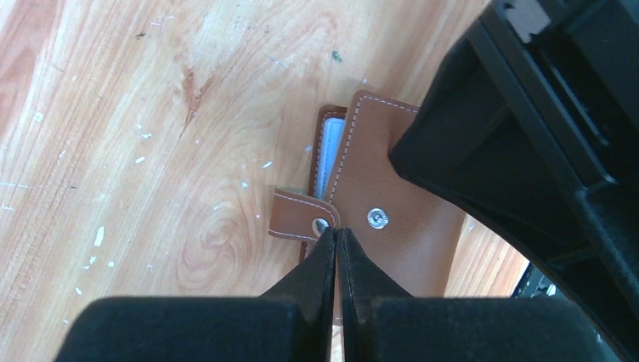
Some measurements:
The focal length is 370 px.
[request] Tell me the distance between the camera and pixel column 226, row 254. Answer in centimetres.
[reply] Approx. 17.6 cm.
[request] Along the viewing direction, how far away is pixel column 520, row 211 (centimetres)?
[reply] Approx. 10.5 cm.
[request] From where this photo was taken, how far away is pixel column 261, row 20 (centimetres)?
[reply] Approx. 16.3 cm.
[request] Are the camera and pixel column 268, row 28 separated by more than 30 cm? Return a boolean.
[reply] False
[request] Depth estimate for pixel column 57, row 325, please. Answer in centimetres.
[reply] Approx. 16.7 cm.
[request] How far does pixel column 609, row 199 lie from the point of view of this shot (centimetres)?
[reply] Approx. 7.3 cm.
[request] Pixel column 9, row 247 is how far from the camera (centimetres)?
[reply] Approx. 15.9 cm.
